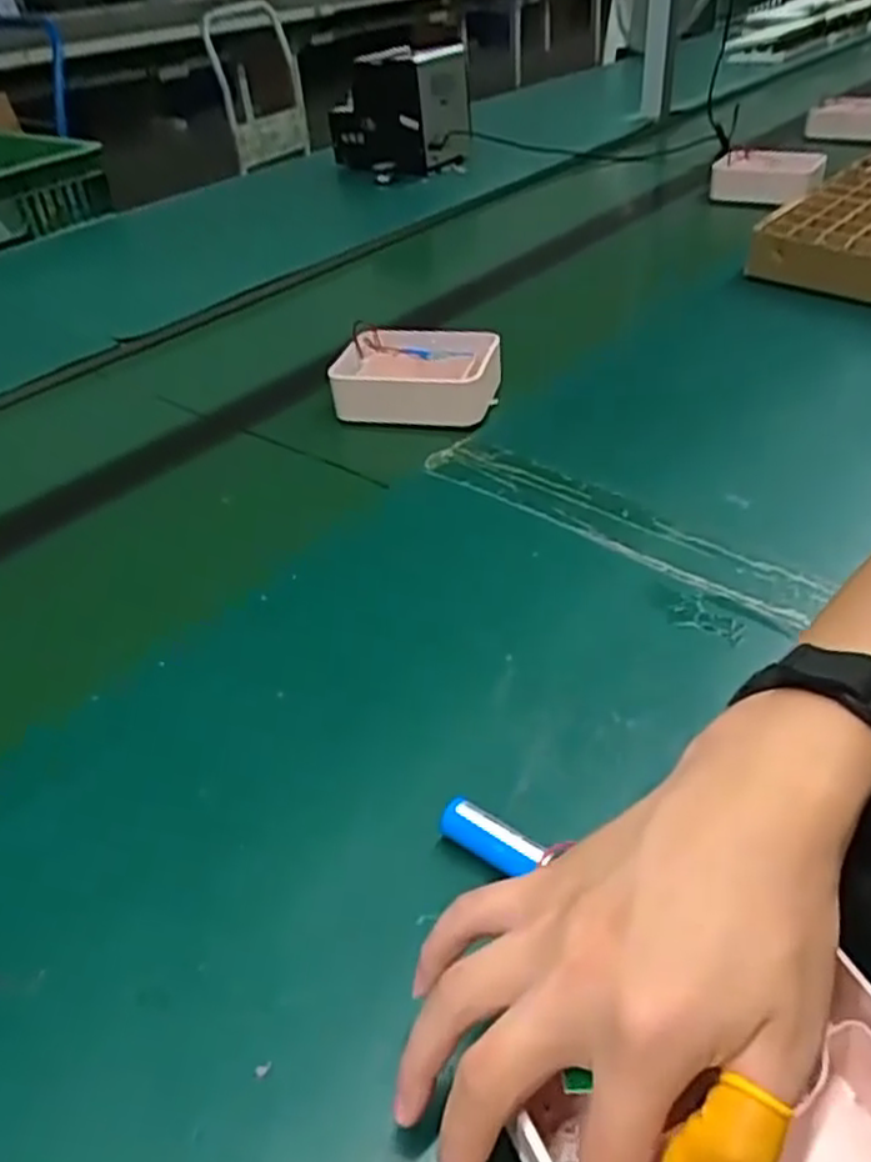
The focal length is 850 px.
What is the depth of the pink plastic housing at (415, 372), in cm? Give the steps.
Endpoints: (328, 375), (500, 381)
Actual size ≈ 14.7 cm
Apparent size = √((500 - 328)² + (381 - 375)²) = 172 px
Depth = focal length × actual size / apparent size = 850 × 14.7 / 172 = 72.6 cm
